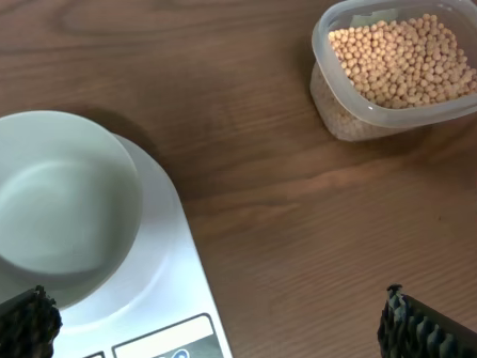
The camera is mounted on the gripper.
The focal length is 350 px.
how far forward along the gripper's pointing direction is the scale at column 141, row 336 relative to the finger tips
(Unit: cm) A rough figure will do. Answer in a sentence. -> The fingertips would come level with the scale at column 141, row 336 after a forward move of 9 cm.
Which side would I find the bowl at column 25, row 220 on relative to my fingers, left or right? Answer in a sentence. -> The side of the gripper that the bowl at column 25, row 220 is on is the left.
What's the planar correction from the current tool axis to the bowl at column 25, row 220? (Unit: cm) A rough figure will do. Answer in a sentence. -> The alignment correction needed for the bowl at column 25, row 220 in gripper coordinates is 13 cm left and 4 cm down.
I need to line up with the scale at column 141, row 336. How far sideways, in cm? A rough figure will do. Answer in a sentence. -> The off-center distance of the scale at column 141, row 336 from the gripper centerline is 5 cm left.
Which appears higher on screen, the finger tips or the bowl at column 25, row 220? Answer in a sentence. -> In the picture, the bowl at column 25, row 220 appears higher than the finger tips.
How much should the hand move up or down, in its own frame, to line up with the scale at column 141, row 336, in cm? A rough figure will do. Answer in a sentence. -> The up/down move of the end effector in its own frame that lines it up with the scale at column 141, row 336 is 11 cm down.
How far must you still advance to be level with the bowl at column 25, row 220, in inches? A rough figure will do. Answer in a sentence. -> The approach-axis offset between the TCP and the bowl at column 25, row 220 is 5 in.
